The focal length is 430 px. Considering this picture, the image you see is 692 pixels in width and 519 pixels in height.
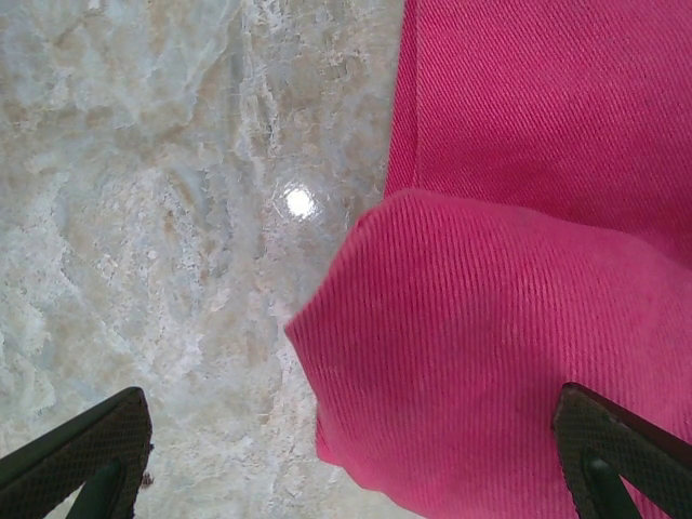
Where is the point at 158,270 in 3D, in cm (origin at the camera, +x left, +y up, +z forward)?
(10.2, -0.4, 23.2)

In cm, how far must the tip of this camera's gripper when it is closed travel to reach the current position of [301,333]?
2.7

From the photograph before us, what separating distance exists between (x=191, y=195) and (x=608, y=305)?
18.7 centimetres

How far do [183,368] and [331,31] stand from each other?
0.646ft

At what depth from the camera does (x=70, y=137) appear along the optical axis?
0.712 feet

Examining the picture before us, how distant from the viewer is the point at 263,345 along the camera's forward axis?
23.5cm

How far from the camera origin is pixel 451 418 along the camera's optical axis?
0.362 feet

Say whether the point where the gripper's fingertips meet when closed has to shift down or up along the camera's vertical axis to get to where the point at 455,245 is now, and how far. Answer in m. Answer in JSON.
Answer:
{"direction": "up", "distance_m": 0.037}

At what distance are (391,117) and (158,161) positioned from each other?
0.119m

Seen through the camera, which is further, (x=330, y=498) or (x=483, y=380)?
(x=330, y=498)

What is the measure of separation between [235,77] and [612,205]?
0.167m

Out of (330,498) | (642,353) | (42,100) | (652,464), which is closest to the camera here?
(652,464)

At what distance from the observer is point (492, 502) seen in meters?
0.112

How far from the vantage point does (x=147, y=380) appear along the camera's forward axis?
0.844ft

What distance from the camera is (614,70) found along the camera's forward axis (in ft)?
0.497

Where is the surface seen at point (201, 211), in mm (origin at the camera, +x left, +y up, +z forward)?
(73, 27, 217)

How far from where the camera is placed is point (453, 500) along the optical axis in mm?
116

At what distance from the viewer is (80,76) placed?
0.206 m

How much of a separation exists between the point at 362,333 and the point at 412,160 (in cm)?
9.1

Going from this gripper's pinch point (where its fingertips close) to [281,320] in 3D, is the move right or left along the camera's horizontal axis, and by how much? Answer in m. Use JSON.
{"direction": "left", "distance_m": 0.035}

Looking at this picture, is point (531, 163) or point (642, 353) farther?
point (531, 163)

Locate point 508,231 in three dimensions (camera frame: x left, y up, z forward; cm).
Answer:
(-4.3, 0.8, 11.1)

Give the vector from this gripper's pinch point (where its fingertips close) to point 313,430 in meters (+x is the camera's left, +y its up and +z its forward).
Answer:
(0.020, -0.065, 0.151)

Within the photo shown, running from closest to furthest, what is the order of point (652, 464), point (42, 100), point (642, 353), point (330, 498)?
1. point (652, 464)
2. point (642, 353)
3. point (42, 100)
4. point (330, 498)

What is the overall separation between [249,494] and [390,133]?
9.34 inches

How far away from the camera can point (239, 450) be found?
0.856 feet

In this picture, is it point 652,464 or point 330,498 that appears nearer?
point 652,464
